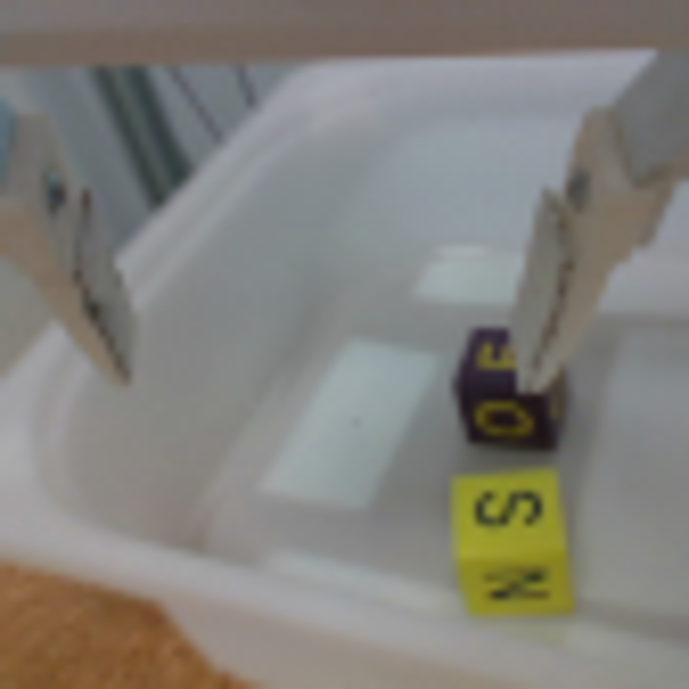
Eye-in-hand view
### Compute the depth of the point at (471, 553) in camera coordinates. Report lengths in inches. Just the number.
10.9

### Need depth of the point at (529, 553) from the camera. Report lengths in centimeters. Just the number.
27.2

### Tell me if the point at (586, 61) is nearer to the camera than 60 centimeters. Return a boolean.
true

